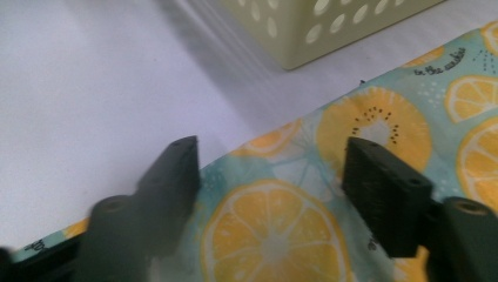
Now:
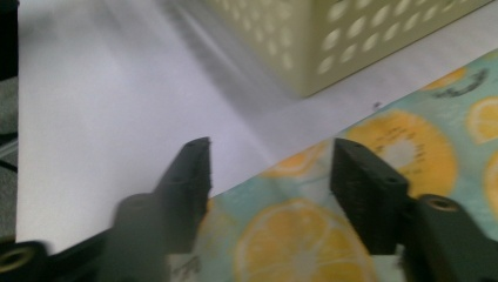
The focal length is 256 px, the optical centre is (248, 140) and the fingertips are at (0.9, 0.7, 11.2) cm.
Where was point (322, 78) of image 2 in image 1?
[309, 48]
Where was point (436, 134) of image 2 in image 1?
[414, 112]
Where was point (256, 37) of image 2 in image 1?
[238, 1]
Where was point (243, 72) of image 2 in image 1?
[222, 41]
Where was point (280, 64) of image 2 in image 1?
[263, 32]
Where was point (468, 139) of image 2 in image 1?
[444, 117]
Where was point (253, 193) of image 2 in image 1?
[222, 174]
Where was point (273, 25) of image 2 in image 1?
out of view
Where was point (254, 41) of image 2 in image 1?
[236, 6]
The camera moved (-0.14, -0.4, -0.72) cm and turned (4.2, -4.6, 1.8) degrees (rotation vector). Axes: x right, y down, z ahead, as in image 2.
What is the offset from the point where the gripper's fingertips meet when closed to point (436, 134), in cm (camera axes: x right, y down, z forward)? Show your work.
Same point in image 1: (414, 112)
Lens distortion: small
Without the rotation = (414, 112) rotated by (-4.2, 4.6, -1.8) degrees = (443, 124)
Disparity in y = 124 - 134 = -10 px
Pixels from centre = 124 - 140 = -16 px
Depth = (focal length · move down - pixels from centre · move ahead) / disparity = (256 · (-0.4) - (-16) · (-0.72)) / (-10) = (-102.4 - 11.52) / (-10) = -113.92 / (-10) = 11.4 cm
Right of the camera = (x - centre x) · depth / focal length = (436 - 248) · 11.4 / 256 = 8.4 cm
Down from the camera = (y - centre y) · depth / focal length = (134 - 140) · 11.4 / 256 = -0.3 cm
Offset = (right, down, depth) - fingertips = (8.4, -0.3, 11.4) - (0.9, 0.7, 11.2) = (7.5, -1.0, 0.2) cm
Would the fingertips close on that exact spot? no
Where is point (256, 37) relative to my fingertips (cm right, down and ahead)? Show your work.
Same point in image 1: (238, 1)
Lens distortion: small
Without the rotation = (238, 1) rotated by (-4.2, 4.6, -1.8) degrees = (255, 25)
Disparity in y = 25 - 37 = -12 px
Pixels from centre = 25 - 140 = -115 px
Depth = (focal length · move down - pixels from centre · move ahead) / disparity = (256 · (-0.4) - (-115) · (-0.72)) / (-12) = (-102.4 - 82.8) / (-12) = -185.2 / (-12) = 15.4 cm
Right of the camera = (x - centre x) · depth / focal length = (256 - 248) · 15.4 / 256 = 0.5 cm
Down from the camera = (y - centre y) · depth / focal length = (37 - 140) · 15.4 / 256 = -6.2 cm
Offset = (right, down, depth) - fingertips = (0.5, -6.2, 15.4) - (0.9, 0.7, 11.2) = (-0.4, -6.9, 4.2) cm
Would the fingertips close on that exact spot? no
